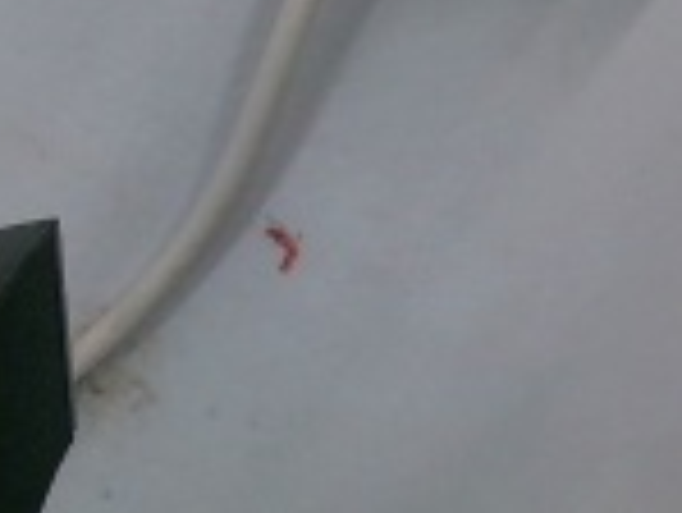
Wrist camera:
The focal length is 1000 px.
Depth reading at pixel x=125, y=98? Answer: approx. 8.5 in
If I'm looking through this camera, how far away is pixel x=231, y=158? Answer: approx. 8.4 in
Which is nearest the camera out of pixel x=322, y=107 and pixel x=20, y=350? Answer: pixel x=20, y=350
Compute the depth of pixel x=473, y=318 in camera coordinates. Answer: approx. 9.4 in
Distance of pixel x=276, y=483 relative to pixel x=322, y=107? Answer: approx. 3.7 in
